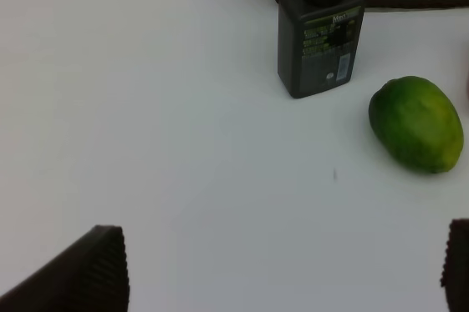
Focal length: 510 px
Depth reading at the green fruit at (415,120)? Reply in plain English.

The depth of the green fruit at (415,120) is 330 millimeters.

The bottle at (322,12) — depth? Reply in plain English.

From where the picture was taken, the bottle at (322,12) is about 328 millimeters away.

The green fruit at (415,120) less wide than 29 millimeters? Answer yes or no.

no

How far do you reckon the green fruit at (415,120) is from the bottle at (322,12)? Reply in plain English.

The vector from the green fruit at (415,120) to the bottle at (322,12) has a length of 92 millimeters.

